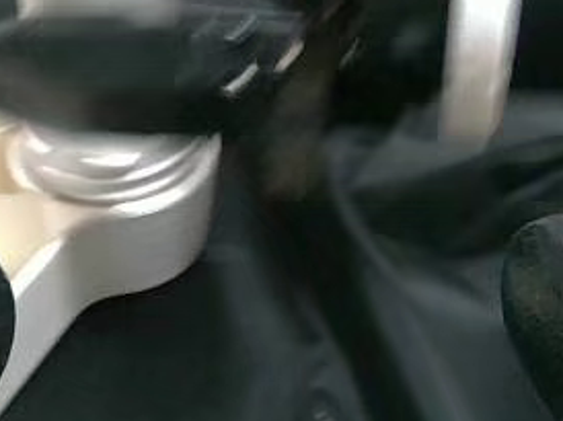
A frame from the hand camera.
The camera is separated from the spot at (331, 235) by 8.8 inches.
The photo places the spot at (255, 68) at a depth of 6.0 inches.
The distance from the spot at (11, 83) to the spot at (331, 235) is 3.8 inches.
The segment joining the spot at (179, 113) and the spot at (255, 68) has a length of 0.7 inches.
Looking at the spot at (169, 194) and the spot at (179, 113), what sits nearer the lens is the spot at (179, 113).
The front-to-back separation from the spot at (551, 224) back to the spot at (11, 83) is 2.7 inches.
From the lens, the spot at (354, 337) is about 8.0 inches away.
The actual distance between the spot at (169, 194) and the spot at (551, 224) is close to 4.3 inches.
